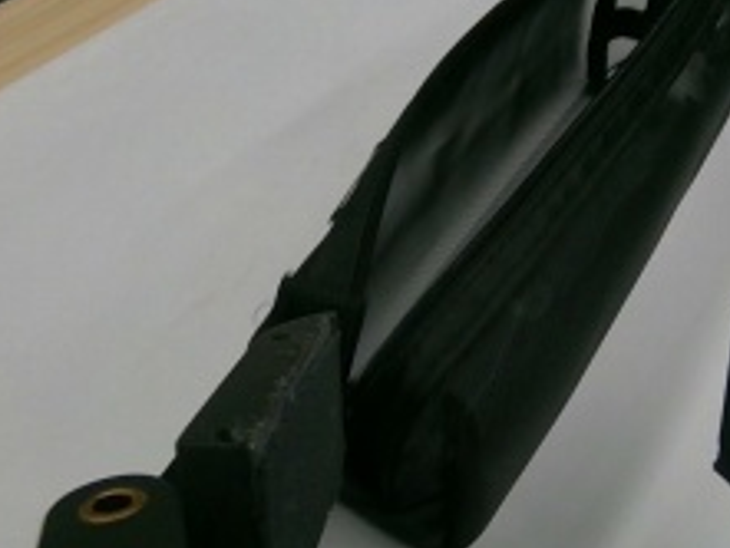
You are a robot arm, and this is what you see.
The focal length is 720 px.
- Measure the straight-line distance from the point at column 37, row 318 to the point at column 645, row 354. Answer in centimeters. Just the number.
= 19.4
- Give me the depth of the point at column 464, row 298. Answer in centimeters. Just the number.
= 15.3
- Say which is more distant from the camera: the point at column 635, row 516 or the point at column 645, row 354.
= point at column 645, row 354
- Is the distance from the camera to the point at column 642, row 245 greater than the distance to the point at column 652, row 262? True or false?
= false
